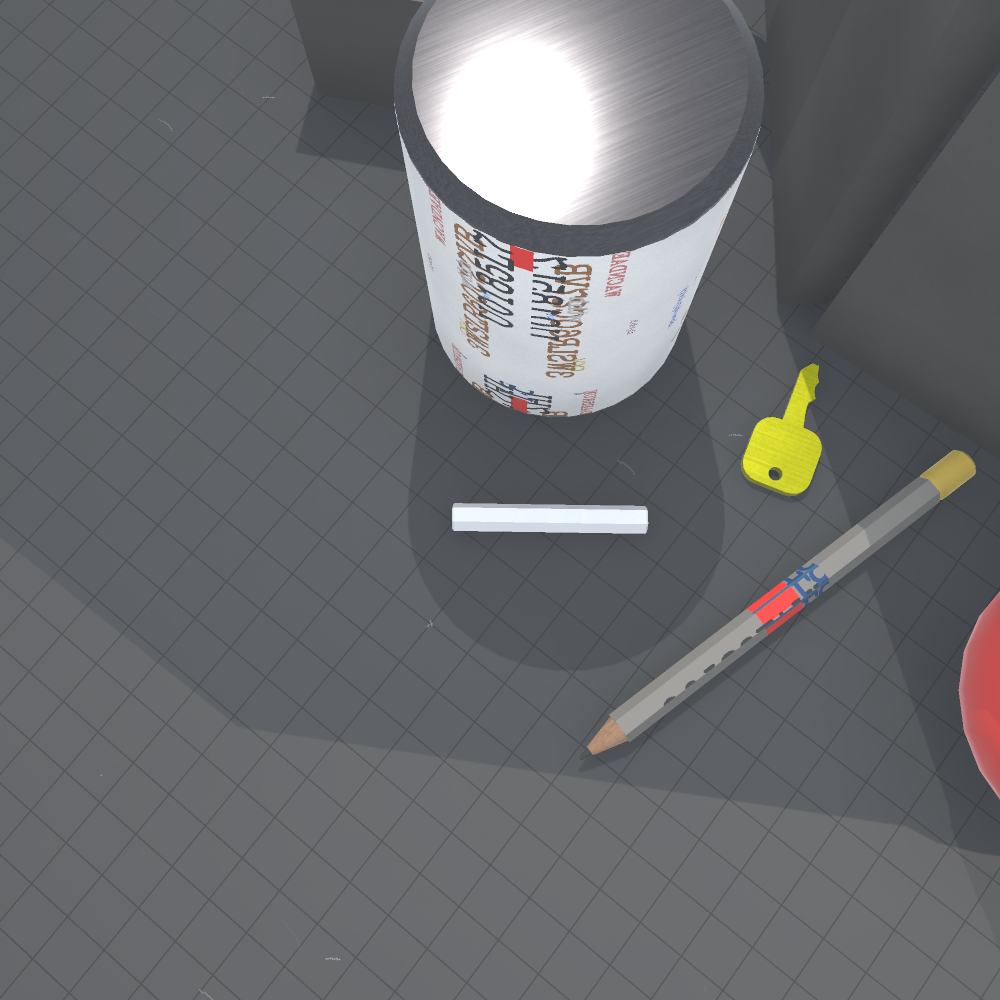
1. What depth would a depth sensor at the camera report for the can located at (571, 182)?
~20 centimeters
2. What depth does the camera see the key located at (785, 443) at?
~30 centimeters
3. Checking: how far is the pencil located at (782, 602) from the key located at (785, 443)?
~5 centimeters
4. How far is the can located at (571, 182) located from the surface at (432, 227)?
~4 centimeters
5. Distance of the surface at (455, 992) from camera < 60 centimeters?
Yes
